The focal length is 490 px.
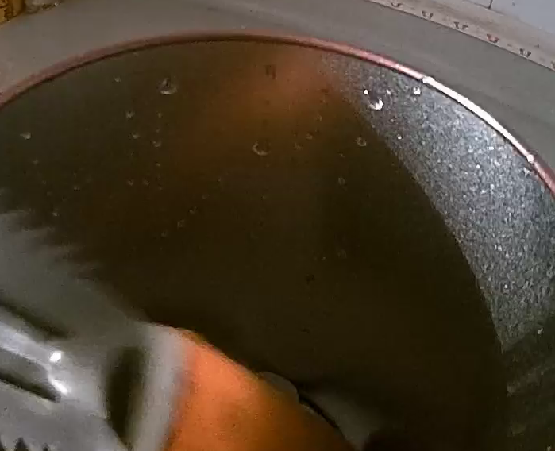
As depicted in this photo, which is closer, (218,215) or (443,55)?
(218,215)

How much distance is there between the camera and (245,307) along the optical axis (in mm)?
124

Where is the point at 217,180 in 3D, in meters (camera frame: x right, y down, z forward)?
(-0.012, -0.009, 0.102)

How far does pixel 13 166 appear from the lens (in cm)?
7.7

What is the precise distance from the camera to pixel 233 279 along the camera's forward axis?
0.119m

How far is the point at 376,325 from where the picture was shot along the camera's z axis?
0.116 metres

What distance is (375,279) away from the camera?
111mm

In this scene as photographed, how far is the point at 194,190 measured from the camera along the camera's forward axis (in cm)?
10.2

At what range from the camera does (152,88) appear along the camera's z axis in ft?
0.283

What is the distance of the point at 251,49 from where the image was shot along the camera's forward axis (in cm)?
8.6

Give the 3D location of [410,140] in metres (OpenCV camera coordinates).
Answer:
(0.026, -0.016, 0.091)

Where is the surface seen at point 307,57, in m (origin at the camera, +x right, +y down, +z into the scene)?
(0.006, -0.031, 0.087)

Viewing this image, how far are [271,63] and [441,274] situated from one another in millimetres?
54

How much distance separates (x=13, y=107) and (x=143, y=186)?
3.2 centimetres

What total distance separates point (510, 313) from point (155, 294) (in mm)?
79

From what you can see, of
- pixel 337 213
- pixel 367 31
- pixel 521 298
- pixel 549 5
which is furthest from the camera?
pixel 367 31

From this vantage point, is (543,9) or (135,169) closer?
(135,169)

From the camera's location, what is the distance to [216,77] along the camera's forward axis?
0.088 metres

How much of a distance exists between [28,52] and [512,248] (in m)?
0.388

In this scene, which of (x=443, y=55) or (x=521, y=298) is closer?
(x=521, y=298)

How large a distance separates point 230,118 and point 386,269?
0.047 meters

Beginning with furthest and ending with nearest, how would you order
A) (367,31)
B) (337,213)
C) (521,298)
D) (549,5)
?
(367,31) > (549,5) > (337,213) > (521,298)

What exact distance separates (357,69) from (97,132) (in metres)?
0.050
